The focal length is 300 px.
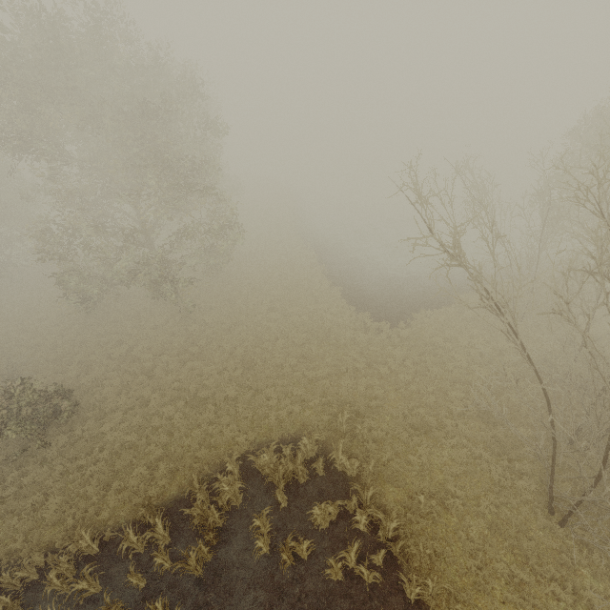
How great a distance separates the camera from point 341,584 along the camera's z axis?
32.3 ft

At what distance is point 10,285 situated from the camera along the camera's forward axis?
32094 millimetres

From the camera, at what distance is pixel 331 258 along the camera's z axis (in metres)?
29.4

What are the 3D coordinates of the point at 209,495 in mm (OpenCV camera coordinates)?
(-3950, 7842, 12578)

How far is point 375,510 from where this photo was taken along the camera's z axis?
10.2m

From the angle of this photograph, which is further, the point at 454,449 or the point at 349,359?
the point at 349,359

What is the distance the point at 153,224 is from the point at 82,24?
11.5 metres

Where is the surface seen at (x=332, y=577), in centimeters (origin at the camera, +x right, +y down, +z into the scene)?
(86, 861, 965)

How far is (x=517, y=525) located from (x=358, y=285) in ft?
56.8

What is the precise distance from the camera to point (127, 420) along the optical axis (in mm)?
15953

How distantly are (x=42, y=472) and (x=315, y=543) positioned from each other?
12744 mm

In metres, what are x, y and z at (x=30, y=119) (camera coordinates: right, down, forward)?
(-14.16, -9.58, 15.77)

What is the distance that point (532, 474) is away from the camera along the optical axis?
11844 mm

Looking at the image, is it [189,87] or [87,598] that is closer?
[87,598]

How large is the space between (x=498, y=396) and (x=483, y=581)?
25.0ft

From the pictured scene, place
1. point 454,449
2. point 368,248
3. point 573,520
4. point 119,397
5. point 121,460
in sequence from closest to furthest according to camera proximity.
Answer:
point 573,520
point 454,449
point 121,460
point 119,397
point 368,248

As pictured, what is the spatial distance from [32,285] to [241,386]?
29035mm

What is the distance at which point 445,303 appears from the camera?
2148 centimetres

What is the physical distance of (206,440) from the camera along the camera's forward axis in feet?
46.2

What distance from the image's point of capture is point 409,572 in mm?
9828

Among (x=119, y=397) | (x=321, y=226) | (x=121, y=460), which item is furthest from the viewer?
(x=321, y=226)

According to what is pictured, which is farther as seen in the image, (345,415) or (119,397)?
(119,397)
